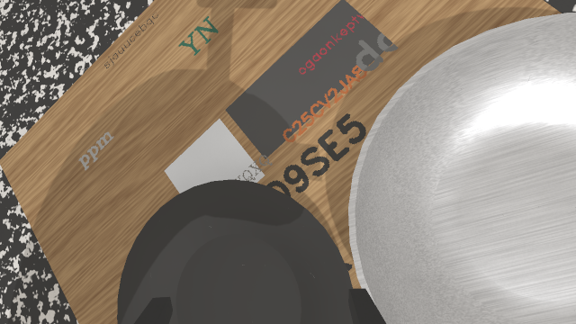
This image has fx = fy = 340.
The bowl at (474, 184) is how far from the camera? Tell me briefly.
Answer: Somewhere near 17.2 cm.
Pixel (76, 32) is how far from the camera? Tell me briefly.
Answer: Somewhere near 27.3 cm.
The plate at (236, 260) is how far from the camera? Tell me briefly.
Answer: Somewhere near 20.2 cm.
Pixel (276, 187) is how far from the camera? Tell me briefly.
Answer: Somewhere near 20.6 cm.
